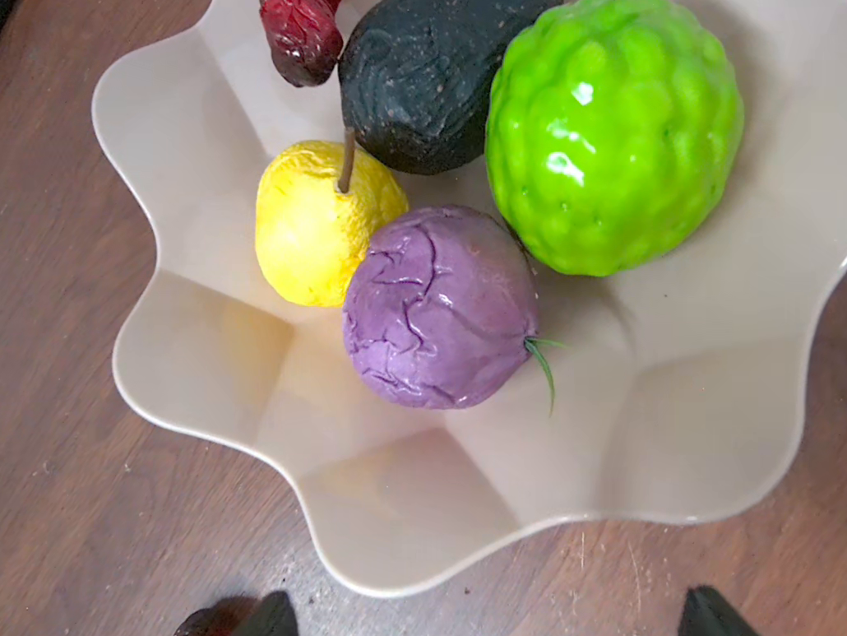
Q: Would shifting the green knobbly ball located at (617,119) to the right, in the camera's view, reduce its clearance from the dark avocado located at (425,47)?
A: No.
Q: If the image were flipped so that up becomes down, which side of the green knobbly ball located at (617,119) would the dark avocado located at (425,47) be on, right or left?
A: Left.
